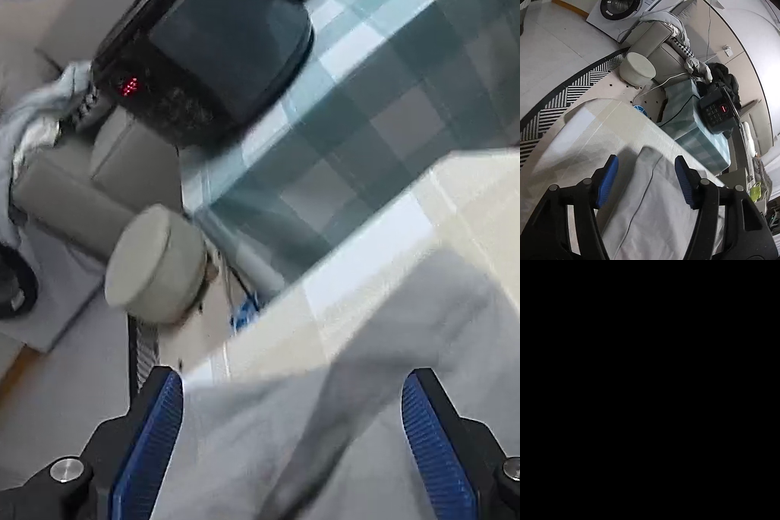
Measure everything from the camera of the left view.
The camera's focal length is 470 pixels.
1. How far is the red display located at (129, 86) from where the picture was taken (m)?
roughly 0.557 m
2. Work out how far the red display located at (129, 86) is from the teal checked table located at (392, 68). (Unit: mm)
roughly 330 mm
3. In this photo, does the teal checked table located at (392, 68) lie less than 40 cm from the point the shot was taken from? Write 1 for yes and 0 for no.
0
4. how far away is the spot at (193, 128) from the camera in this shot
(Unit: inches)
roughly 24.1 in
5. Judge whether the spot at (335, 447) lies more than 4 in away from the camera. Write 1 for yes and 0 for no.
1
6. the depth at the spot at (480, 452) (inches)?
roughly 3.1 in
